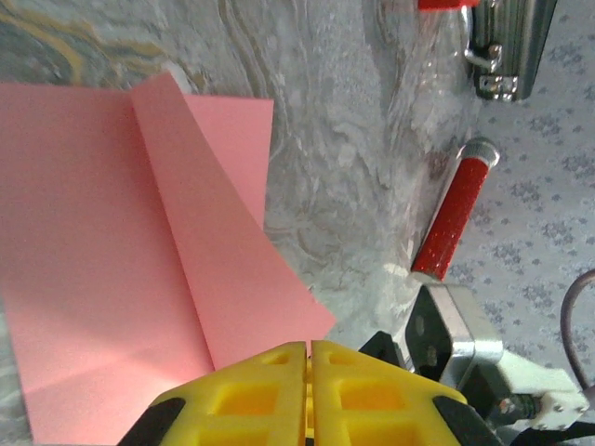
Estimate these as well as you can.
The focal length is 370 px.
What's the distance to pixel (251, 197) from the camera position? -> Looks like 0.160 m.
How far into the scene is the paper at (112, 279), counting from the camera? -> Roughly 0.113 m.
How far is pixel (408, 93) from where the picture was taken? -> Approximately 0.293 m.
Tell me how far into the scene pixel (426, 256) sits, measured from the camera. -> Around 0.453 m.
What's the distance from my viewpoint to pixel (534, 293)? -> It's 0.643 m away.
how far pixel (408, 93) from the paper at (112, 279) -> I get 0.261 m.
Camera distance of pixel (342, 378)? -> 0.070 m from the camera.
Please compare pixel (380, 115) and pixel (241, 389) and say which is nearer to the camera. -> Pixel (241, 389), I think.
